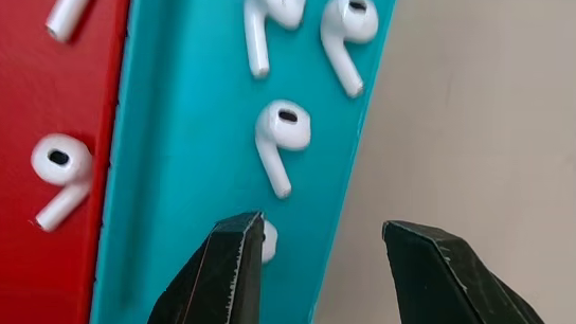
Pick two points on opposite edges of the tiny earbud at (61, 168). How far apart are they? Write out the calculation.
True span ≈ 2.5 cm
Edge pixels: (59, 134), (66, 217)
Span in the image = √((66 - 59)² + (217 - 134)²) = 83 px
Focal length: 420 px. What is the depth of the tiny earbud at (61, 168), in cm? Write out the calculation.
Depth = focal length · true span / span in the image = 420 · 2.5 / 83 = 12.7 cm
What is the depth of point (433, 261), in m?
0.077
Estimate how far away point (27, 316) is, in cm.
12.6
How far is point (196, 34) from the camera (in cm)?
12.2
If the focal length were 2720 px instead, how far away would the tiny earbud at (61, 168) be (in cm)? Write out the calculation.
Depth = focal length · true span / span in the image = 2720 · 2.5 / 83 = 81.9 cm
